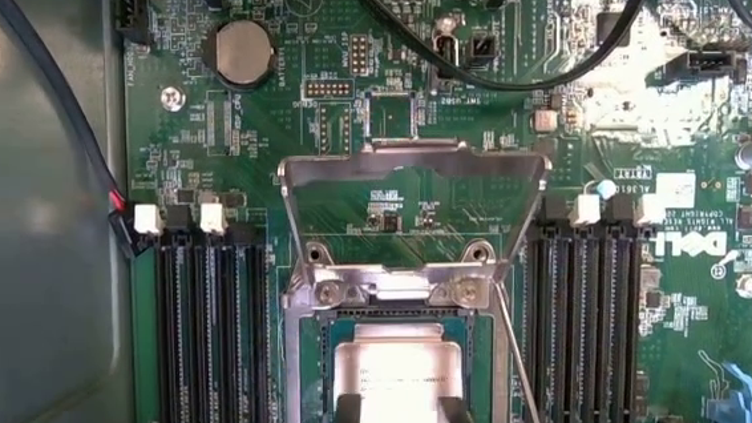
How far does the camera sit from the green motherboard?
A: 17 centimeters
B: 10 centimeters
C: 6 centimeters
A
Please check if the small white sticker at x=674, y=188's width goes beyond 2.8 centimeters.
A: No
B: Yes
A
